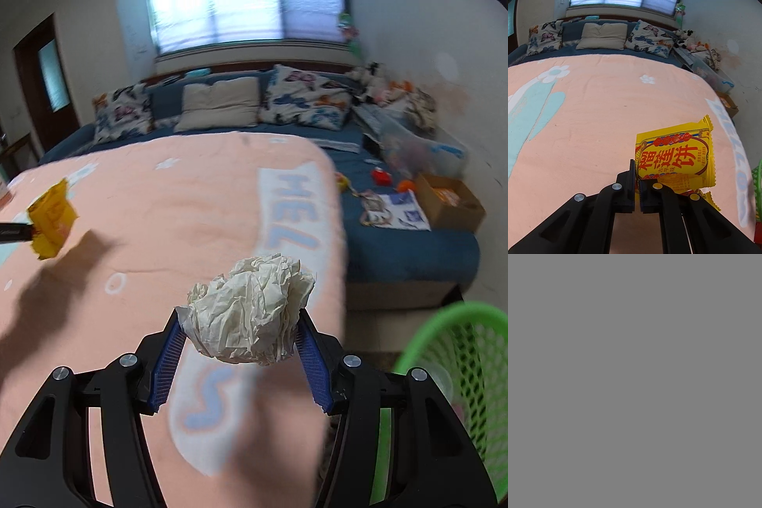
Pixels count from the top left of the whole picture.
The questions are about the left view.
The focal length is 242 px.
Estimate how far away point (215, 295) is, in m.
0.094
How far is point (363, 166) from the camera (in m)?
0.923
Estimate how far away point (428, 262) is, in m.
0.583
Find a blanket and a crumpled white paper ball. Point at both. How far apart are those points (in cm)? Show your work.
Blanket: pixel (159, 218), depth ~ 29.6 cm
Crumpled white paper ball: pixel (249, 308), depth ~ 8.8 cm
Offset across the image ~ 12.5 cm
Depth offset = 29.6 - 8.8 = 20.8 cm
Straight-line distance = sqrt(offset across the image**2 + depth offset**2) = sqrt(12.5**2 + 20.8**2) = 24.3 cm
